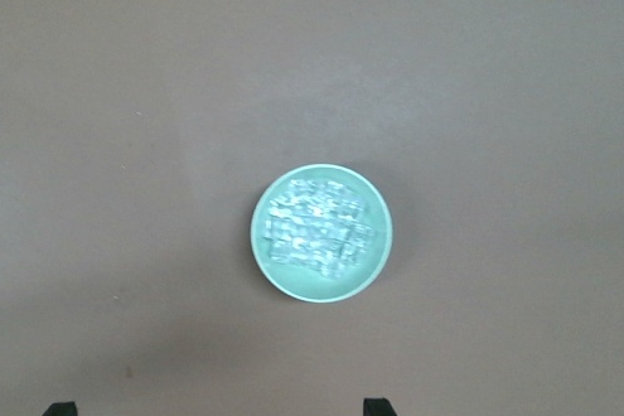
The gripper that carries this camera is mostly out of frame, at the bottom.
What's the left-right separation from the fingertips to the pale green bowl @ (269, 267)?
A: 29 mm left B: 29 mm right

B: 29 mm right

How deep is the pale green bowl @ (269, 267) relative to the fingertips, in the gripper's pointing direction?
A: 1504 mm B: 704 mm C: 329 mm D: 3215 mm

C: 329 mm

